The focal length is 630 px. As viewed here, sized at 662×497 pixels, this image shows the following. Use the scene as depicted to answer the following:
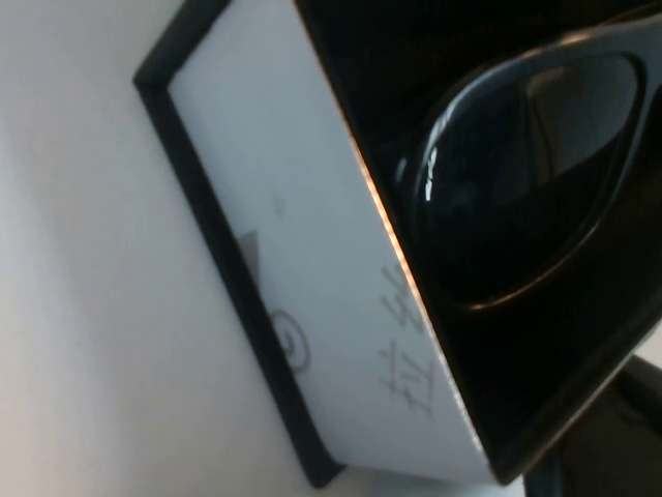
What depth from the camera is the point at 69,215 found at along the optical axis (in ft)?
0.272

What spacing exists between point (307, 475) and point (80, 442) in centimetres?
3.4

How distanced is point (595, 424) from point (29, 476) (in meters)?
0.071

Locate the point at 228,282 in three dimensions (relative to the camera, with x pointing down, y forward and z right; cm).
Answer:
(0.3, 9.3, -1.5)

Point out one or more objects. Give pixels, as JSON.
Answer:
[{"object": "dark lens", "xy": [517, 186]}, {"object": "white printed wall", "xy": [310, 268]}]

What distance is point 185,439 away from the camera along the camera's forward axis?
0.087 m

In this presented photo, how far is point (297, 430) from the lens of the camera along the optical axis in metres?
0.096

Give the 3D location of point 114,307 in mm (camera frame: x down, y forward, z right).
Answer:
(6, 84, -28)

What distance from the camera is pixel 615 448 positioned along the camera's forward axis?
0.253 ft

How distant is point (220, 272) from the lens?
9.3 cm

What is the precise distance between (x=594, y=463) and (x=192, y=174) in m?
0.065

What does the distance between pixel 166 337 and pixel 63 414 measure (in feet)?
0.052

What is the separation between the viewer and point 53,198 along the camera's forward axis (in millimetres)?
82

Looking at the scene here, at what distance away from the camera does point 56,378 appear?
3.12 inches

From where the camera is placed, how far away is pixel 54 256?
0.267 feet
